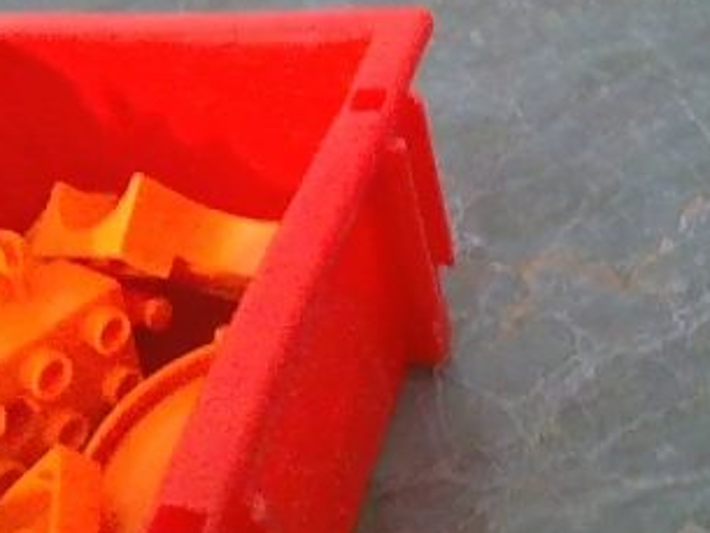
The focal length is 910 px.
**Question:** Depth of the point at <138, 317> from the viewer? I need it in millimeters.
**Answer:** ~216 millimeters

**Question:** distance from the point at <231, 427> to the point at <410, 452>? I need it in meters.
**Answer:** ~0.092 meters

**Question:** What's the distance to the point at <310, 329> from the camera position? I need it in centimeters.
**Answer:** ~13.9 centimeters

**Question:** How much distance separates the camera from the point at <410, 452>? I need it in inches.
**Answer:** ~8.2 inches

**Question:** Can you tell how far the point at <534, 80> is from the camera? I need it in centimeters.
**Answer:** ~29.8 centimeters

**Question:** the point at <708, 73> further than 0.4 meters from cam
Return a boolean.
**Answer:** false

